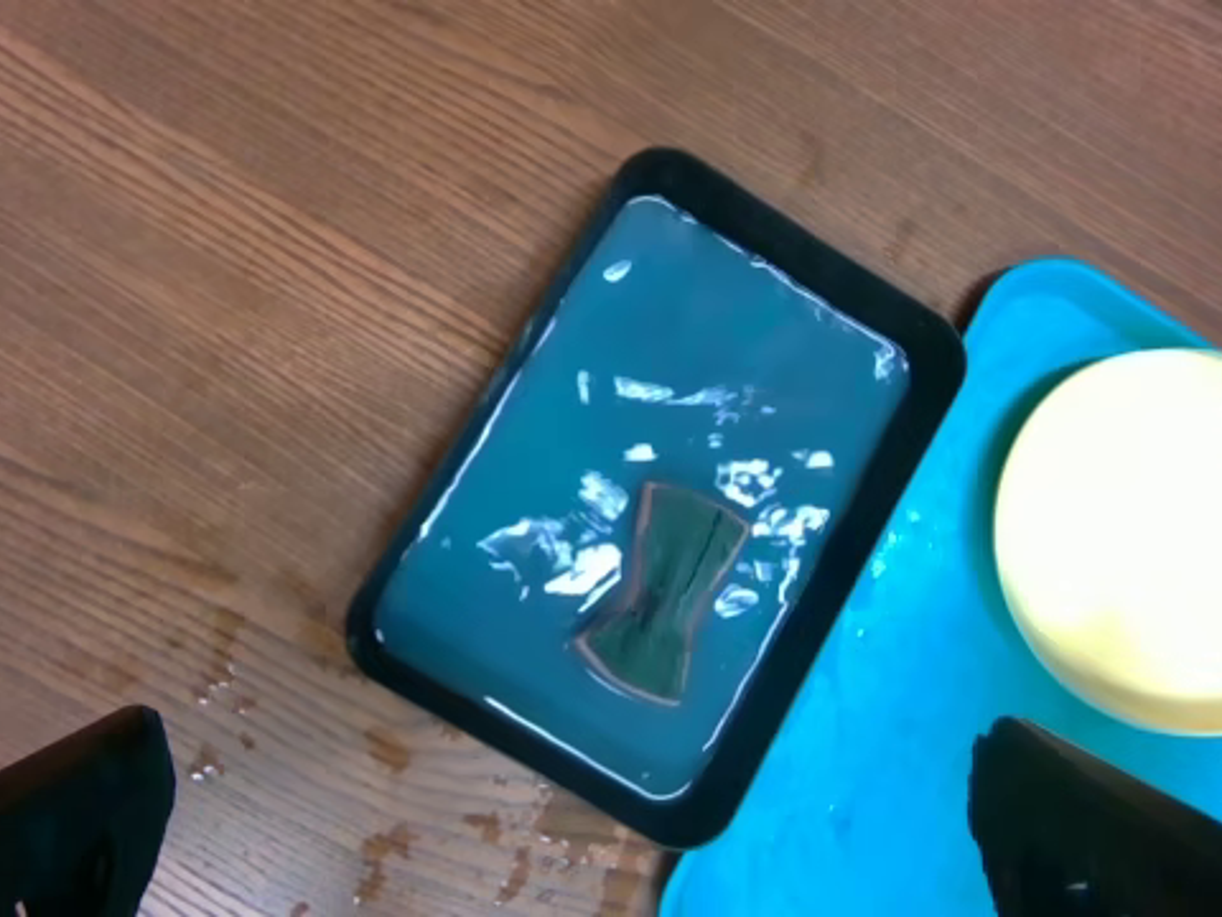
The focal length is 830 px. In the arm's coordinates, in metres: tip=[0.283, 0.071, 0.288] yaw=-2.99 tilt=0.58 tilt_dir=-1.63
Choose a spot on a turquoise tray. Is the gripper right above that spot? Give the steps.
Turquoise tray: pixel (843, 841)
Going straight down, the gripper lands at: (483, 598)
Offset right in the picture ≈ 0.173 m
Offset up in the picture ≈ -0.114 m
Picture right, in the arm's axes = (cos(yaw), sin(yaw)) = (cos(-2.99), sin(-2.99)) = (-0.989, -0.151)
Picture up, in the arm's axes = (-sin(yaw), cos(yaw)) = (0.151, -0.989)
Move = offset right * picture right + offset up * picture up = 0.173 * (-0.989, -0.151) + (-0.114) * (0.151, -0.989) = (-0.188, 0.087) m
New position = tip + move = (0.283, 0.071) + (-0.188, 0.087) = (0.095, 0.158) m
Distance to move = sqrt((-0.188)^2 + 0.087^2) = 0.207 m
Lined up (within 0.02 m)? 0.207 >= 0.02, so no
